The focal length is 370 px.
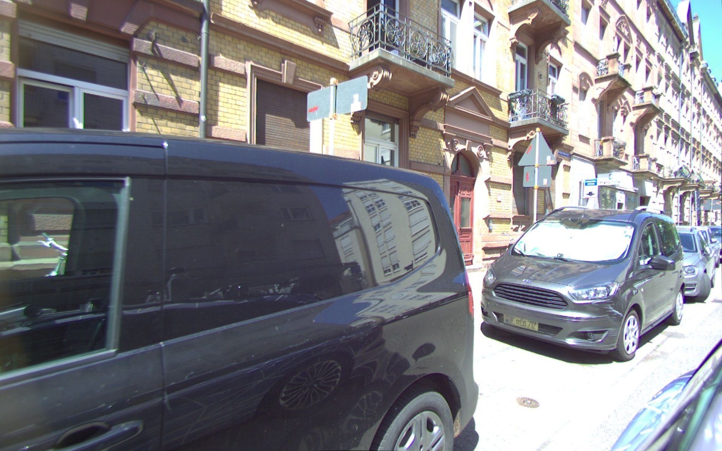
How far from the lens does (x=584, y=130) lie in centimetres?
1635

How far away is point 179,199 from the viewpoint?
120 cm

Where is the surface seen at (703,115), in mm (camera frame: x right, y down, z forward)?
(32607, -9557, 35099)

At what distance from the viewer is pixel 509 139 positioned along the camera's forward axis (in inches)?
455

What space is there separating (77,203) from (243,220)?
1.58 ft

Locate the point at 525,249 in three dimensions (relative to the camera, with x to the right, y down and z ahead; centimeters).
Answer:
(226, 37, 497)

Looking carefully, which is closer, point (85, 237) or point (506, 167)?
point (85, 237)

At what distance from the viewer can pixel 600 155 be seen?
16332 millimetres

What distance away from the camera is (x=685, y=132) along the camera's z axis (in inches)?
1173

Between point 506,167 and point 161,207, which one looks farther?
point 506,167

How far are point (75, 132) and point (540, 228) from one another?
17.4 ft

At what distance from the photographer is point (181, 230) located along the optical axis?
1211 mm

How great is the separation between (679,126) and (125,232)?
3735cm

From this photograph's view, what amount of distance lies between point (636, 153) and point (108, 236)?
85.2ft

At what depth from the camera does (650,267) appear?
418 cm

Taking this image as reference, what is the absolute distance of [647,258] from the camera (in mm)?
4336

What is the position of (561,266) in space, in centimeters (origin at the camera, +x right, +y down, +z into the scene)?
(225, 48, 408)

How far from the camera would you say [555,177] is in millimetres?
14462

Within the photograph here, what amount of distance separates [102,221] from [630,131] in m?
25.0

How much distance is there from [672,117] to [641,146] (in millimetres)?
8406

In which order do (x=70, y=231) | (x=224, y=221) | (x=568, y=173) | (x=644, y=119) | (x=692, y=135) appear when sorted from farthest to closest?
(x=692, y=135)
(x=644, y=119)
(x=568, y=173)
(x=224, y=221)
(x=70, y=231)

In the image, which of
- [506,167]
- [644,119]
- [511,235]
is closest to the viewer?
[511,235]
